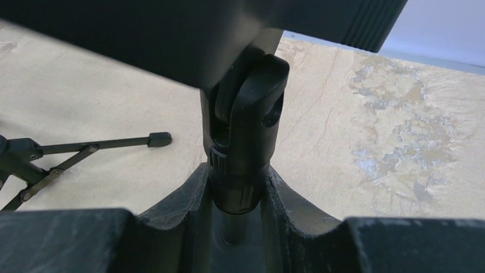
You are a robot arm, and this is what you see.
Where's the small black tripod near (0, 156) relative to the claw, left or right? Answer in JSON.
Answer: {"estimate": "left"}
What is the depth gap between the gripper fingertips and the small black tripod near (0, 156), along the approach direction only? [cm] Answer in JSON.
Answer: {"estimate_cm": 3}
